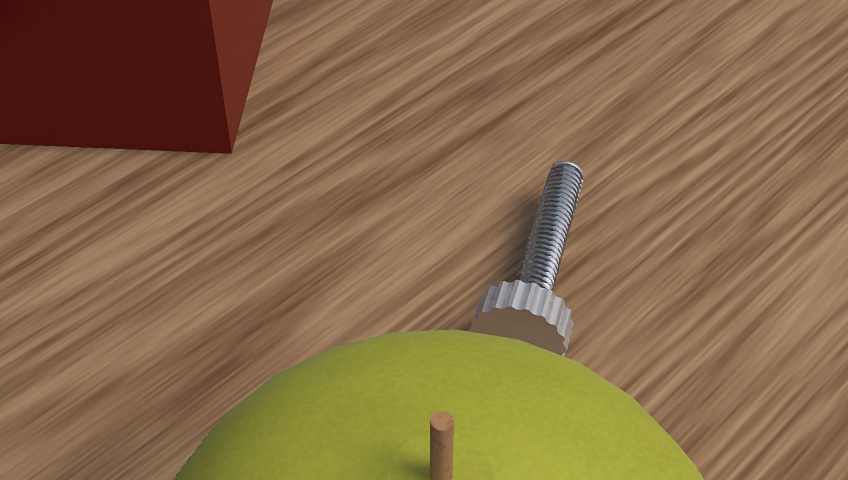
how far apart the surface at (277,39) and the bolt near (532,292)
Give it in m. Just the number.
0.125
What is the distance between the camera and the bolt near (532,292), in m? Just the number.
0.227
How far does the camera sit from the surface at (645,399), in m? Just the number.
0.233
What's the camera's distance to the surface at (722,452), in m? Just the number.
0.225
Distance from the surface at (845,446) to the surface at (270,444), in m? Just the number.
0.130
